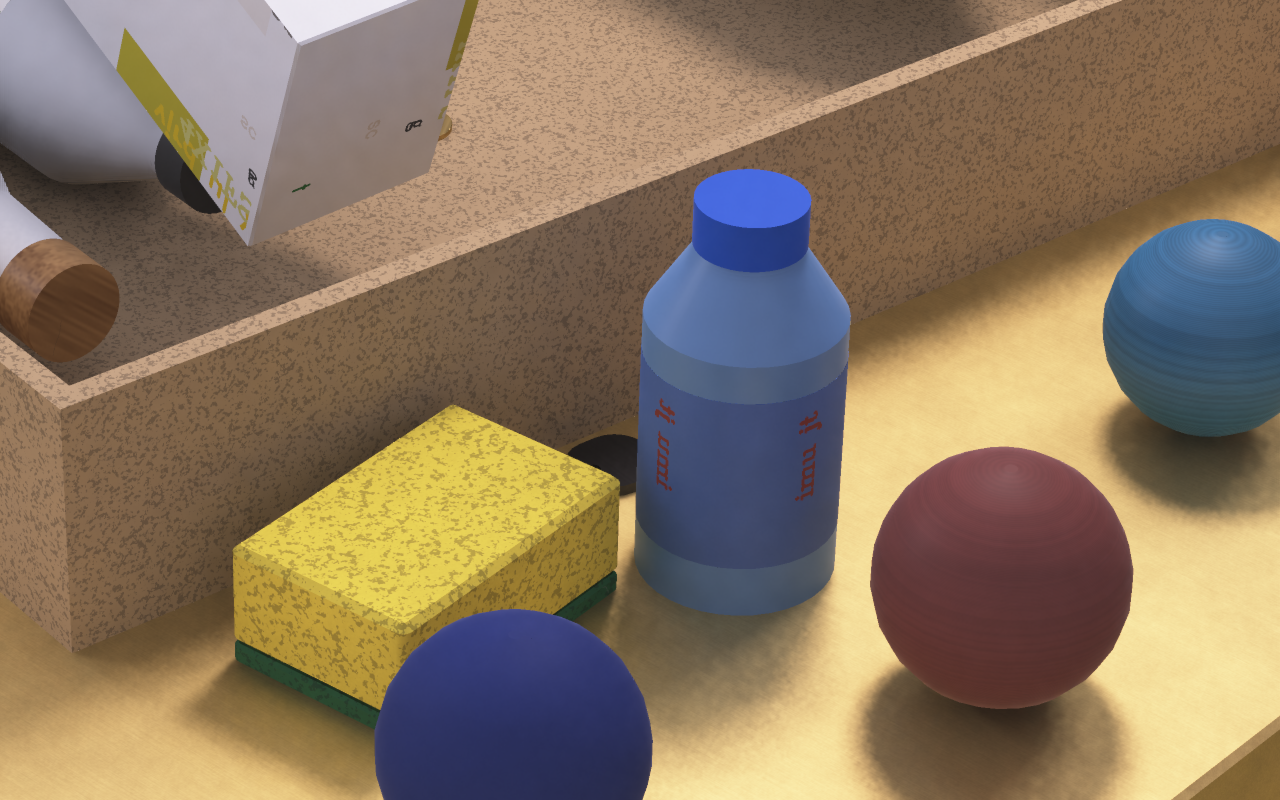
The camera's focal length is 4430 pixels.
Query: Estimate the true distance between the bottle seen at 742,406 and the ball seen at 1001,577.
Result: 3.3 inches
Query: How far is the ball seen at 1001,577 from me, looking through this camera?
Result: 43.1 inches
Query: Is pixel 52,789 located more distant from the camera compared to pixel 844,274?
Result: No
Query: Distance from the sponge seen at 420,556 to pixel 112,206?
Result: 9.9 inches
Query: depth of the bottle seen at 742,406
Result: 44.6 inches
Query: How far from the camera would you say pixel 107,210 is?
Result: 52.3 inches
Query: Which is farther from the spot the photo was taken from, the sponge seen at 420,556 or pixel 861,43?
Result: Pixel 861,43
